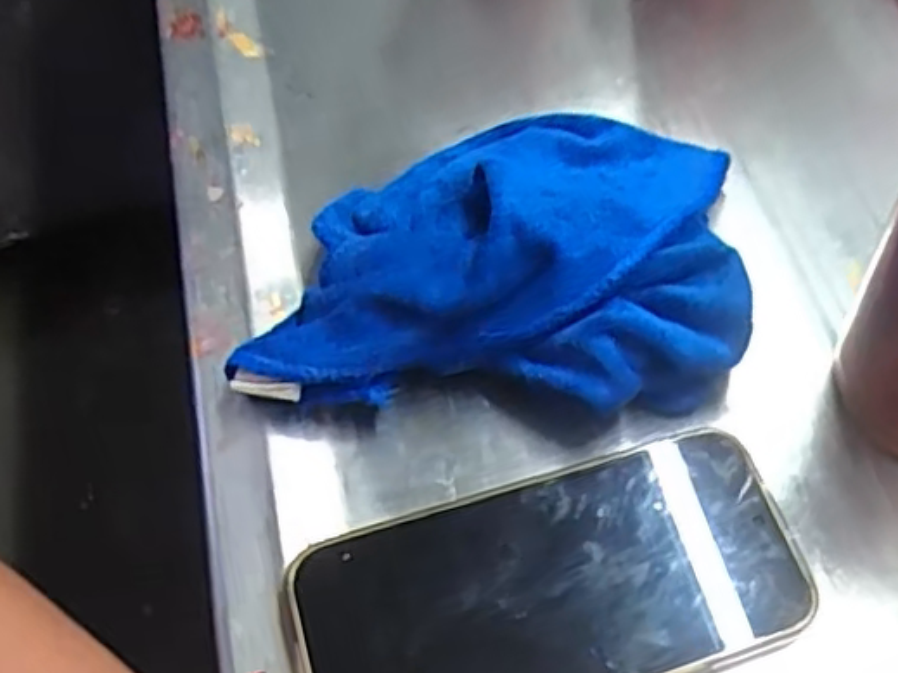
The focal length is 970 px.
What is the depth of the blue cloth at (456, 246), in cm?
35.6
